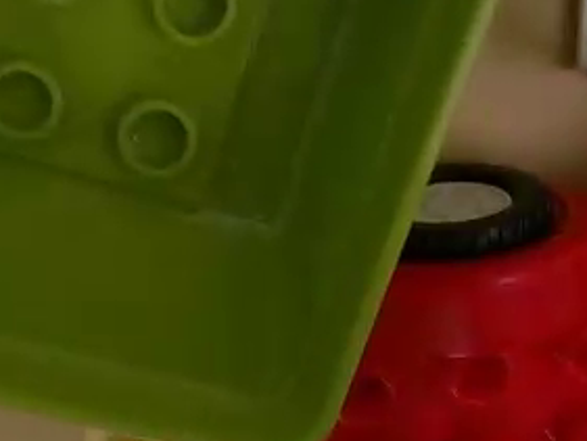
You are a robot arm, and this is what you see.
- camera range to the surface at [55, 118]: 10 cm
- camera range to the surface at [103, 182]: 11 cm
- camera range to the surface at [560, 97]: 13 cm
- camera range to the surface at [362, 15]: 10 cm
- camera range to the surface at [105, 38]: 10 cm
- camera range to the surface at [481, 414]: 12 cm
